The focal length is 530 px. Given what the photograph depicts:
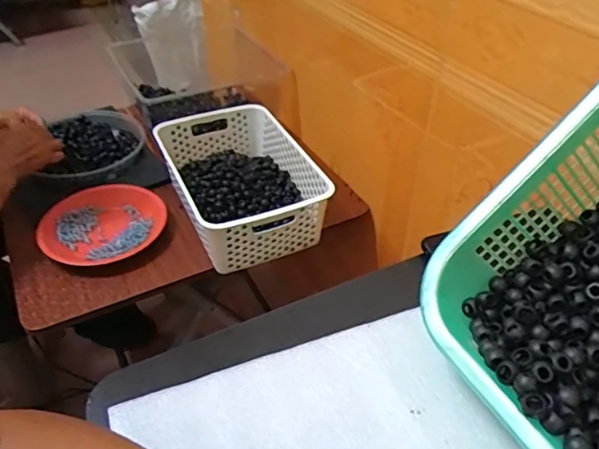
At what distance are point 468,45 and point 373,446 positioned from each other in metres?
0.46

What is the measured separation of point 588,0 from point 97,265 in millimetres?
708

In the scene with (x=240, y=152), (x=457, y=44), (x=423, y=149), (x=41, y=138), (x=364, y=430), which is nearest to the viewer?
(x=364, y=430)

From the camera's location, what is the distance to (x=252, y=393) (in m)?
0.40

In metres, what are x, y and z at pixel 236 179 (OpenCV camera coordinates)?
(-0.103, -0.075, 0.863)

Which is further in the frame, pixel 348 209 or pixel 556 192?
pixel 348 209

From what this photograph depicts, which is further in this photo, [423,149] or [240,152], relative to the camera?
[240,152]

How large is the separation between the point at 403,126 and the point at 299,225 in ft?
0.69

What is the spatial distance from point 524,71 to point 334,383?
359 mm

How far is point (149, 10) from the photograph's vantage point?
1478 mm

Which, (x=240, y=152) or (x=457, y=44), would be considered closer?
(x=457, y=44)

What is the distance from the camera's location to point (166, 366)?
0.42m

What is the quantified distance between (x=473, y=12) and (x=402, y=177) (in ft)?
1.01

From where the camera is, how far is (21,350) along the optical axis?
1.00m

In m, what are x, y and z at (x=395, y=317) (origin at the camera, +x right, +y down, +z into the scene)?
(0.083, 0.081, 0.453)

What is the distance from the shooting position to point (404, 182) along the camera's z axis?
2.786 ft

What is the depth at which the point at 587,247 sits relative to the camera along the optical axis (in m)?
0.40

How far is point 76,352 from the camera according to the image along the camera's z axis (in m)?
1.03

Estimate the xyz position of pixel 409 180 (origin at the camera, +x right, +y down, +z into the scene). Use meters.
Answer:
(0.175, -0.070, 0.840)

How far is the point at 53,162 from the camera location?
2.988 feet

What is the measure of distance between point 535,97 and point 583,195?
16.4 cm

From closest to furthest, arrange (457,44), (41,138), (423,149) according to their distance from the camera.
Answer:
(457,44)
(423,149)
(41,138)

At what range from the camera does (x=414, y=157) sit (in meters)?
0.79
